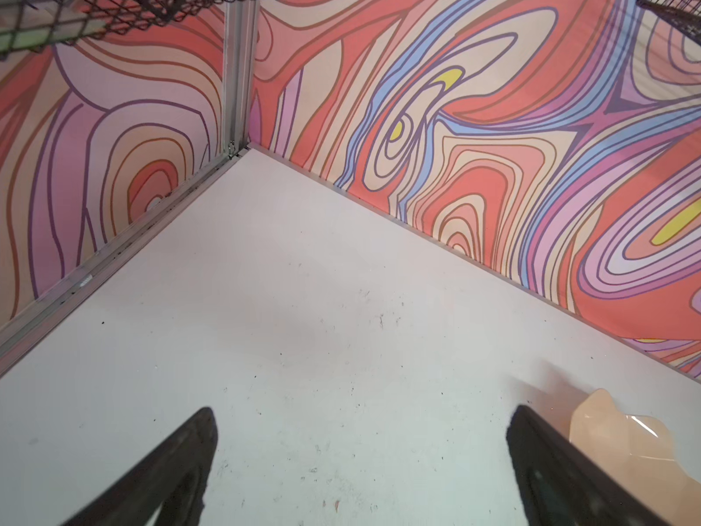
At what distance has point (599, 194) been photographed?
46.8 centimetres

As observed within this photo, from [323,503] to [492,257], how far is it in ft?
1.623

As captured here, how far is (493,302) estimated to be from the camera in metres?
0.521

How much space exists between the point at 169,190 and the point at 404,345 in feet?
1.374

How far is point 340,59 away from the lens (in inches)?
17.60

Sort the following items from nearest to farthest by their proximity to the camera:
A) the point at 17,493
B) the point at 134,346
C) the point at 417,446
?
the point at 17,493
the point at 134,346
the point at 417,446

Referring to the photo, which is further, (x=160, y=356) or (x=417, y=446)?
(x=417, y=446)

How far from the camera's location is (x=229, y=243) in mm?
401

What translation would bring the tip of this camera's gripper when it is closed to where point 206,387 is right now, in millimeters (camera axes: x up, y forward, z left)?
(-65, 201, 143)

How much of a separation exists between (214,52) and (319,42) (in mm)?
154

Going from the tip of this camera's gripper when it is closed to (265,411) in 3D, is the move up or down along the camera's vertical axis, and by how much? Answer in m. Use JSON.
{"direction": "down", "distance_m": 0.090}

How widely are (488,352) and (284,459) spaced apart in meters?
0.324

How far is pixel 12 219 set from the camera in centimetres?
27.4

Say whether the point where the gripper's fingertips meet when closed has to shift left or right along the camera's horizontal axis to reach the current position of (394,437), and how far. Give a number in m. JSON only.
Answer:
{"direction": "right", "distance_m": 0.047}

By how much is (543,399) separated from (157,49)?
0.661 meters

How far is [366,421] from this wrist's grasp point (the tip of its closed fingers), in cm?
26.1

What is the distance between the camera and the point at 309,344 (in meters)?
0.357

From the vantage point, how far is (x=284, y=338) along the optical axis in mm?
352

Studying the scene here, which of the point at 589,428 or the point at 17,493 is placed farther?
the point at 589,428

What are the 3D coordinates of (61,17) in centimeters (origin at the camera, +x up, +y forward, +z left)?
(18.1, 23.6, 22.8)

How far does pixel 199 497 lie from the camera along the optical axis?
0.090 metres

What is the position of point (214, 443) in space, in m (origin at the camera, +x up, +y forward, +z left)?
(-0.056, 0.099, 0.045)

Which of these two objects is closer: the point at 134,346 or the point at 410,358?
the point at 134,346

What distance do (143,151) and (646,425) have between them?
29.65 inches

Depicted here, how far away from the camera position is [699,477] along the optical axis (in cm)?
45.1

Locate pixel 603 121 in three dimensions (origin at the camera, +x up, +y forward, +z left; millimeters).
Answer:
(190, 408, -364)

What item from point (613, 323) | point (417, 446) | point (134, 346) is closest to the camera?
point (134, 346)
